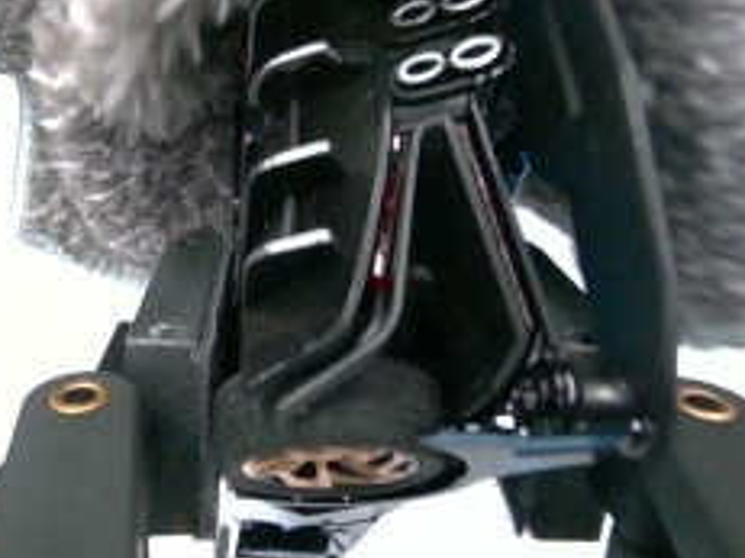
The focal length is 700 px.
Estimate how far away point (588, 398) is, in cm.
6.3
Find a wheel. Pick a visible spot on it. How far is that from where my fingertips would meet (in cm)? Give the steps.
Where the fingertips would meet: at (332, 269), depth ≈ 11.2 cm
Wheel: at (346, 453), depth ≈ 6.9 cm
Ahead = object depth - fingertip depth = 6.9 - 11.2 = -4.3 cm
Right of the fingertips ≈ -0.2 cm
Down from the fingertips ≈ 1.6 cm
Distance = √(ahead² + right² + down²) = √((-4.3)² + (-0.2)² + 1.6²) = 4.6 cm
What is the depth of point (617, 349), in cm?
6.5
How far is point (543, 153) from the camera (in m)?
0.071
